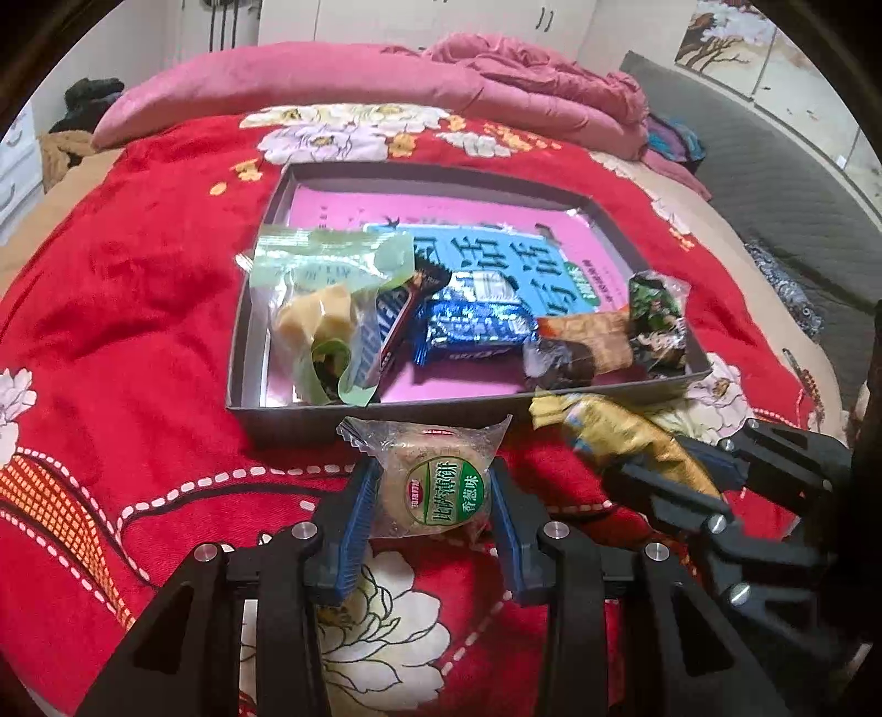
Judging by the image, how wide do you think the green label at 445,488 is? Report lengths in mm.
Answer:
Around 25 mm.
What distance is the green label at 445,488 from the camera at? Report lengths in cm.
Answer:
Around 10 cm.
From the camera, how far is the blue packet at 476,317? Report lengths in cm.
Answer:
Around 17 cm.
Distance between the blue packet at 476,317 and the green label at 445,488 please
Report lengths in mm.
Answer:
Around 97 mm.
